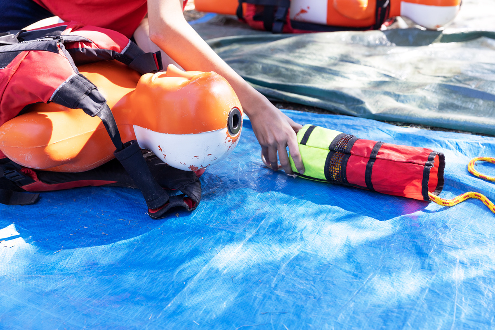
The estimated length of the orange buoyancy bag @ <369, 163> is 10.6 in.
The orange buoyancy bag @ <369, 163> measures 3.5 in across.
